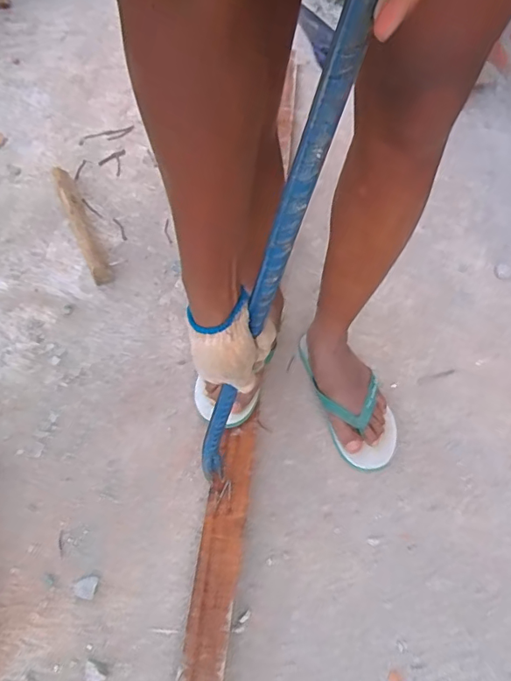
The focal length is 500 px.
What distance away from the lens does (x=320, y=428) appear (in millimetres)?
794

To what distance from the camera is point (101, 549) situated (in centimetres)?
70.5

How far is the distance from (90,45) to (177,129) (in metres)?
1.36

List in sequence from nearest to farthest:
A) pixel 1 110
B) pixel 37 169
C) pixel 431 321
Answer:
pixel 431 321 → pixel 37 169 → pixel 1 110

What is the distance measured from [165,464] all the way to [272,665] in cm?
31.0

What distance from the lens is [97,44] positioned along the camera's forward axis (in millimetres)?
1466

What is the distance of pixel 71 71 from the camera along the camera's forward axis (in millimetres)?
1393

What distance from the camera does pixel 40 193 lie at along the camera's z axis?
1088mm

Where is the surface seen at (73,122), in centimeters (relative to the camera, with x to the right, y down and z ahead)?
(-46.5, -55.7, 127.0)

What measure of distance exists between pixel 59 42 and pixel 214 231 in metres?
1.42

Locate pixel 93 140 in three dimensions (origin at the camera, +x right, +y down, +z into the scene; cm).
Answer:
(-40.3, -49.7, 123.1)

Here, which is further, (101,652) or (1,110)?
(1,110)

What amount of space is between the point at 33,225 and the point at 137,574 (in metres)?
0.72

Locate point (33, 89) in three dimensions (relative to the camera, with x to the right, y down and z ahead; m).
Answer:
(-0.601, -0.679, 1.343)

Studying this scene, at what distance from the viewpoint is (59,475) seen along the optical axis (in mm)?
751

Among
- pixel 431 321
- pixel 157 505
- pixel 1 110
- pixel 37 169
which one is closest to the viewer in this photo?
pixel 157 505

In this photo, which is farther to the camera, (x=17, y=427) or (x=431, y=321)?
(x=431, y=321)

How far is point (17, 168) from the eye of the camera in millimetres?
1135

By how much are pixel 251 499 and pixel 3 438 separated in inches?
15.26

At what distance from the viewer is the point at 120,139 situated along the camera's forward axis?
1.24m

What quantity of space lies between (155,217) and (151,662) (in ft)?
2.65

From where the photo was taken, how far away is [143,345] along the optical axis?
872 millimetres
